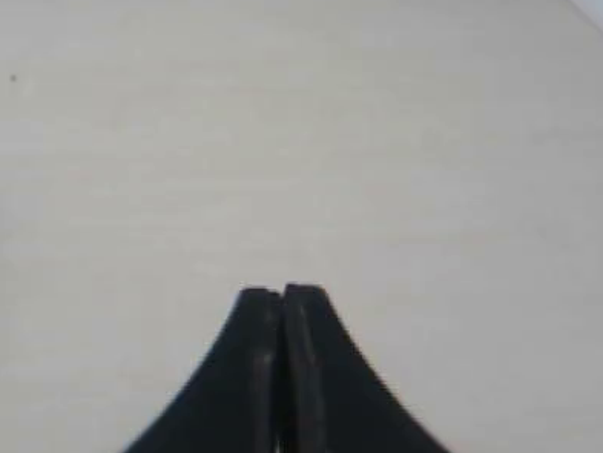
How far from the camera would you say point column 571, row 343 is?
36 cm.
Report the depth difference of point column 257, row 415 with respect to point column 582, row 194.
-35 cm.
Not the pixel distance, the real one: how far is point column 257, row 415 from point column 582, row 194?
39 cm.
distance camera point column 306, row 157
44 cm.
